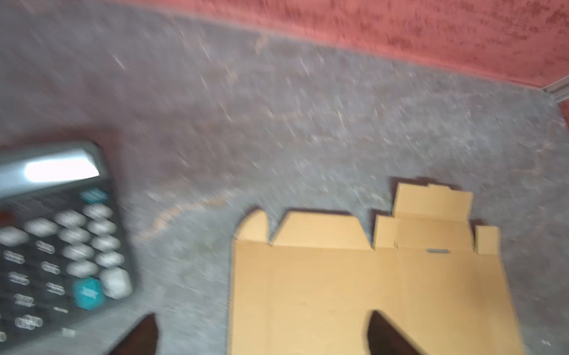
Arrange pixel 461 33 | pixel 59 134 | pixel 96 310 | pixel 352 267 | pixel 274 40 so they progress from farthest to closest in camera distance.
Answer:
1. pixel 461 33
2. pixel 274 40
3. pixel 352 267
4. pixel 59 134
5. pixel 96 310

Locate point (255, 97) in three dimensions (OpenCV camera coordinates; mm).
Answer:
(-42, -102, 341)

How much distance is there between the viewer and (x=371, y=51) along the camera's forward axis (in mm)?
460

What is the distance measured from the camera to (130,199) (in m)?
0.25

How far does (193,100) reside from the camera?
1.008ft

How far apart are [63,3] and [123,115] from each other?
0.528 ft

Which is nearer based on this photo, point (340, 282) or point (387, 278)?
point (340, 282)

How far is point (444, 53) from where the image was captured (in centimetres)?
51.1

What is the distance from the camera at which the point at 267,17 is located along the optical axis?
15.65 inches

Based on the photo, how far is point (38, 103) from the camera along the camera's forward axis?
24.2 cm

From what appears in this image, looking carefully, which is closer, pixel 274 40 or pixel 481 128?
pixel 274 40

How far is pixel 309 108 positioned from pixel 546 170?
1.614 ft

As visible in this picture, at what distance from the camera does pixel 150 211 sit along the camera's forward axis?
0.821ft

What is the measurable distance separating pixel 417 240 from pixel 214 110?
323 mm

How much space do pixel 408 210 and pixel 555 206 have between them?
33.6 centimetres

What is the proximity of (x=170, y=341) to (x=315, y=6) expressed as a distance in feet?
1.48

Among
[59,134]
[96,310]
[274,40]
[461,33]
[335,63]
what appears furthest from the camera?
[461,33]

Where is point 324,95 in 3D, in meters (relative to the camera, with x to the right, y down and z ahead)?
(0.058, -0.115, 0.386)

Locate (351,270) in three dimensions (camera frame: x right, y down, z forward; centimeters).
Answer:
(8.0, 10.7, 31.3)

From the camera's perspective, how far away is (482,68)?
22.13 inches

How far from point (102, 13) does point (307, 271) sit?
1.293 ft

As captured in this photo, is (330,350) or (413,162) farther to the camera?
(413,162)

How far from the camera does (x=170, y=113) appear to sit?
11.48 inches
